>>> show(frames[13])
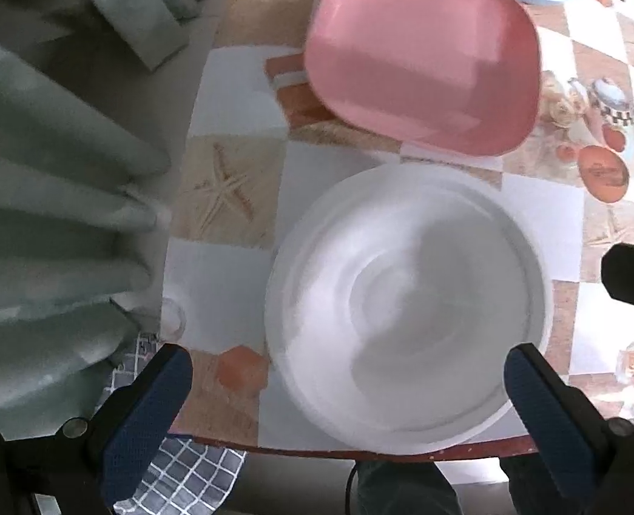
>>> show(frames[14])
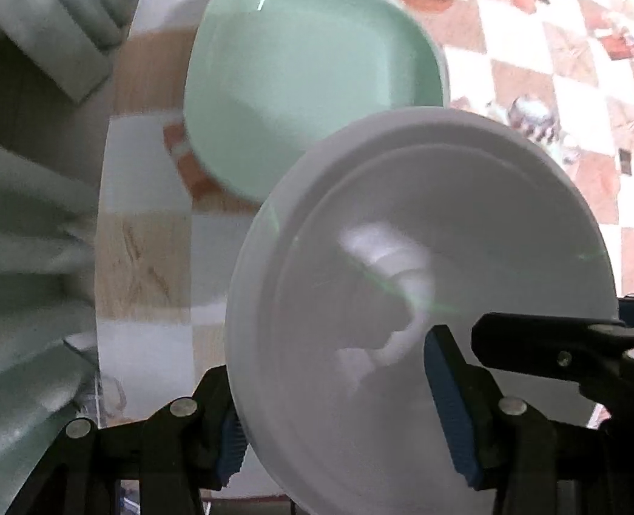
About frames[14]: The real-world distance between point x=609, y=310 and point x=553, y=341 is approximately four centimetres.
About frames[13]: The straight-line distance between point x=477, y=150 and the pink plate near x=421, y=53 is seven centimetres.
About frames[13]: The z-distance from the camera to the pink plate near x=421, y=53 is twenty centimetres.
